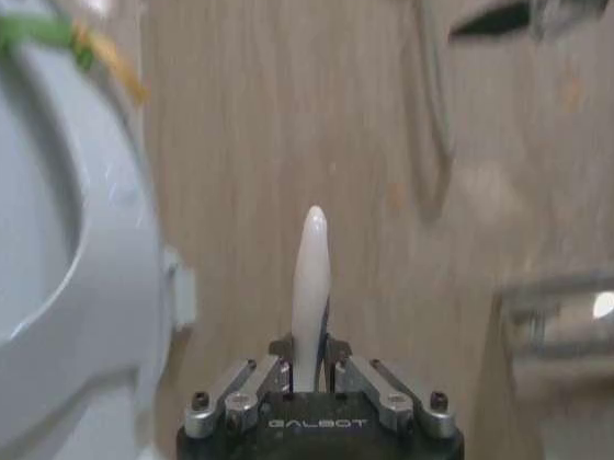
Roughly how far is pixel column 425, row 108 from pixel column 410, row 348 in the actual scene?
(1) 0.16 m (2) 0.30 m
(2)
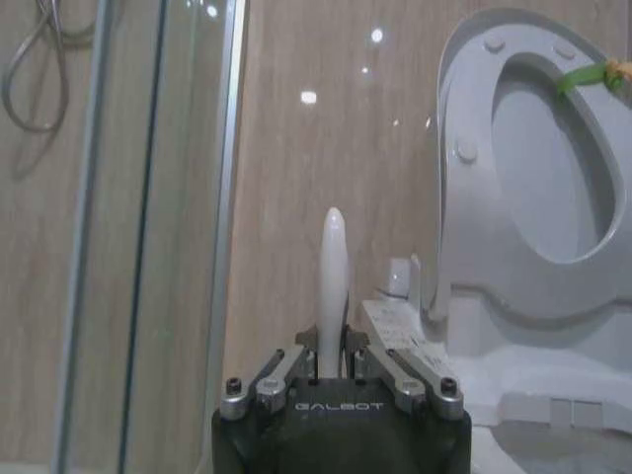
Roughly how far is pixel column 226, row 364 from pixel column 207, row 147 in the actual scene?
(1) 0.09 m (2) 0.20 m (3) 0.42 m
(3)
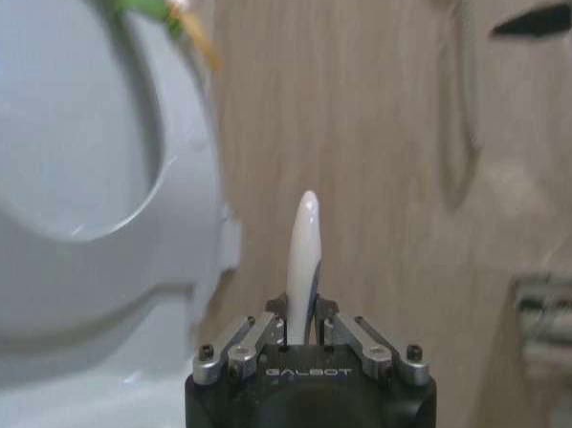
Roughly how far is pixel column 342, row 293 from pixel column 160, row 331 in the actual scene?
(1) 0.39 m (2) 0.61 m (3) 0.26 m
(1)
